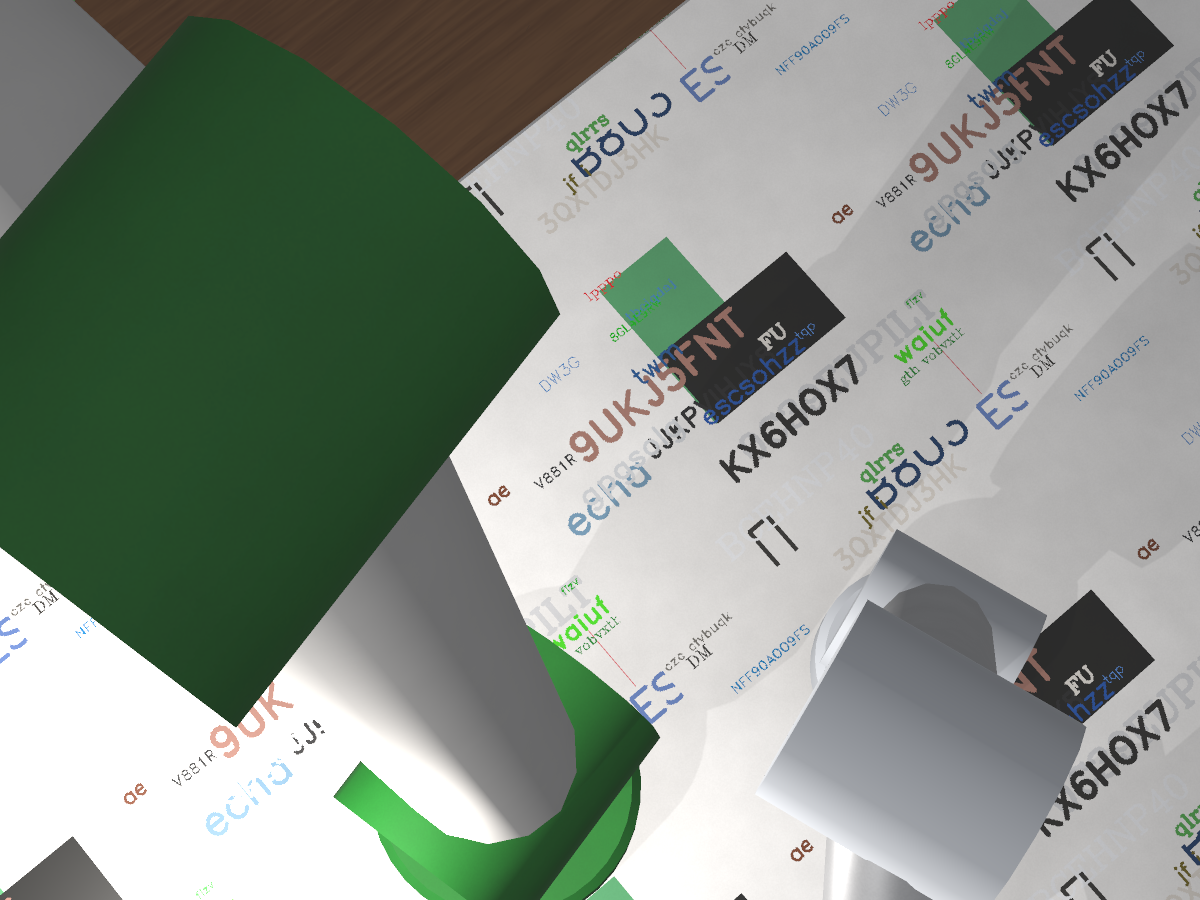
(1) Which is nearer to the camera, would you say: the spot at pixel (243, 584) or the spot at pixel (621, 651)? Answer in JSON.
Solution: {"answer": "spot at pixel (243, 584)"}
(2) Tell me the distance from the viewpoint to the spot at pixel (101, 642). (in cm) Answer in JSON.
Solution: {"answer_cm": 109.5}
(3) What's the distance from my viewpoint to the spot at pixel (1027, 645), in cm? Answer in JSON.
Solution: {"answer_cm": 96.5}
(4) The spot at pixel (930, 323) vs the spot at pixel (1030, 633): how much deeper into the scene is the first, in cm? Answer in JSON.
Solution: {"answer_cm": 16.2}
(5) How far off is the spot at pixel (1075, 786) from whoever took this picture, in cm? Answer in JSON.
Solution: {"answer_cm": 108.0}
